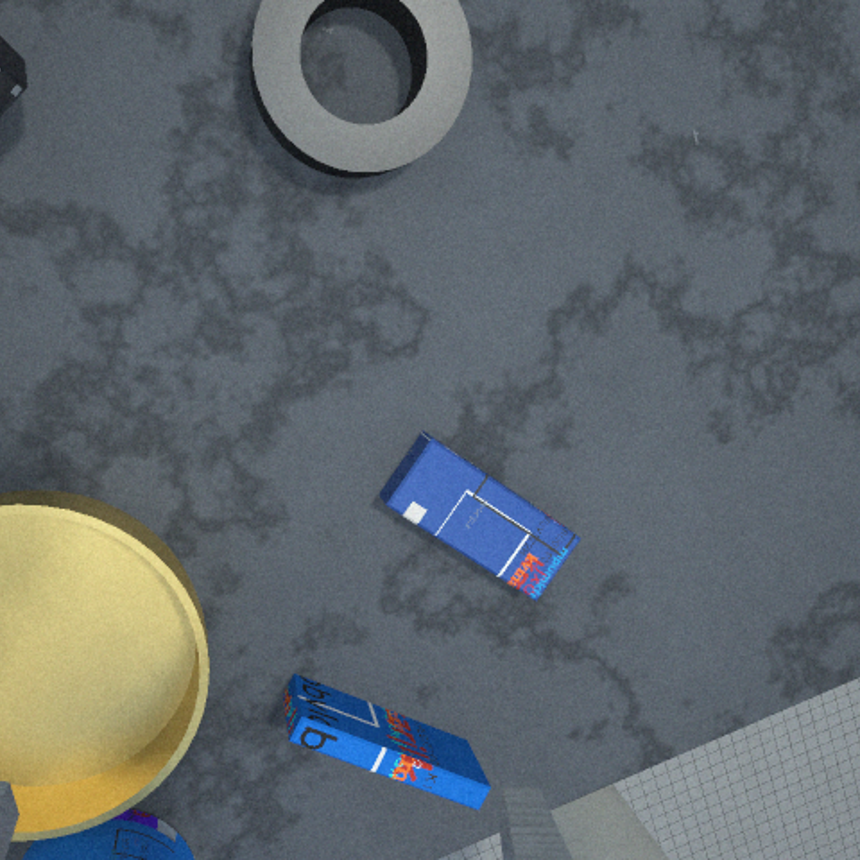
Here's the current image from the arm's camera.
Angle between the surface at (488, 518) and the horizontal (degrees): 0
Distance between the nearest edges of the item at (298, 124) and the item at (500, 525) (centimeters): 7.3
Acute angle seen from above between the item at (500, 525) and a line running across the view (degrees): 36
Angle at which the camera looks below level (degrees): 73
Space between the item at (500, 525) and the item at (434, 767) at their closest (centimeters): 5.2
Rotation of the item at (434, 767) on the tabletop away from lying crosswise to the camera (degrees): 28
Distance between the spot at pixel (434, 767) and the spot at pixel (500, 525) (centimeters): 7.1
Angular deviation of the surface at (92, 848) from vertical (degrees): 0
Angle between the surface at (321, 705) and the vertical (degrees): 0
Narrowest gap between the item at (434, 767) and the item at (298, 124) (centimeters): 14.5
